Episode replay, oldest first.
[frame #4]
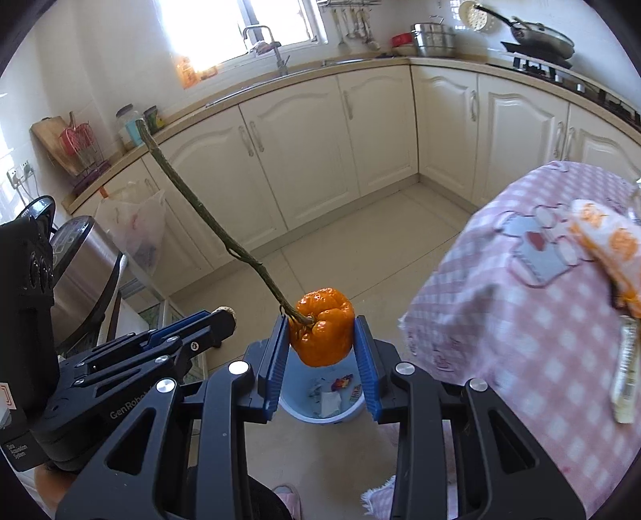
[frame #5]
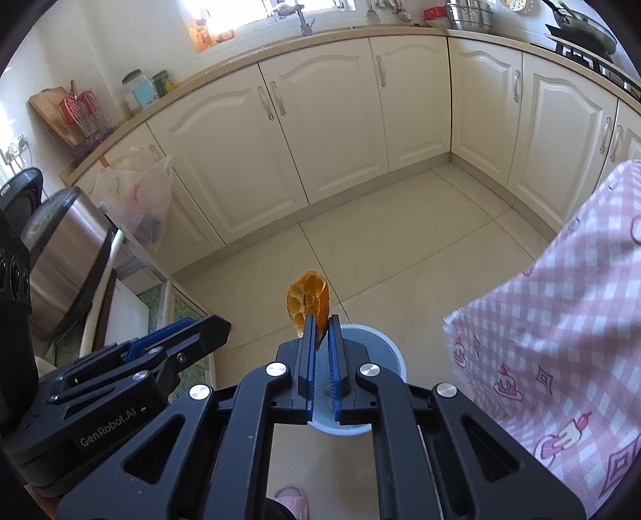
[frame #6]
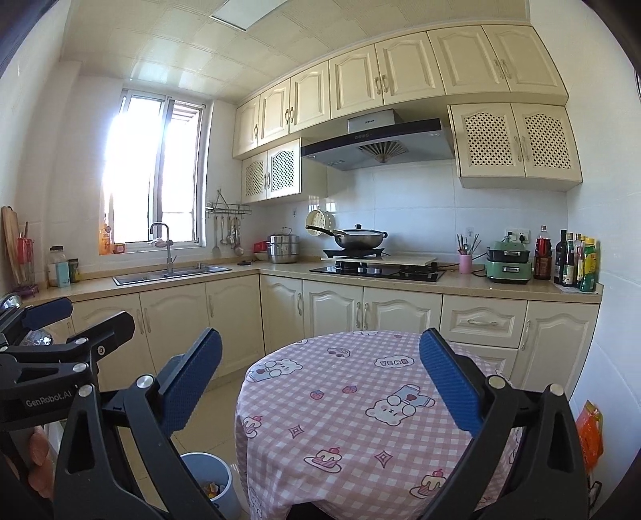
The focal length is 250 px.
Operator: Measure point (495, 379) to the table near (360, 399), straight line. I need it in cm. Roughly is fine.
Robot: 40
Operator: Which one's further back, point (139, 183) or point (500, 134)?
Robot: point (139, 183)
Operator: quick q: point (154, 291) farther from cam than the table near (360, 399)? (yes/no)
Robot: yes
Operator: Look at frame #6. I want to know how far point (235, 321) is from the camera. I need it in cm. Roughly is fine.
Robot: 155
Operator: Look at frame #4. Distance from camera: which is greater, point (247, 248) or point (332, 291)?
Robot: point (247, 248)
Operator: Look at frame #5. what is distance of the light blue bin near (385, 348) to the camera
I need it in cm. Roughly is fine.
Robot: 50
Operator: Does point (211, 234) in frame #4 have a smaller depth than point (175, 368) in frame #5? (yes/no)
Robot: no
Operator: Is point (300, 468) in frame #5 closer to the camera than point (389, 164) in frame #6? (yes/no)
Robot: yes
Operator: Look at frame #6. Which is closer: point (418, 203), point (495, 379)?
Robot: point (495, 379)
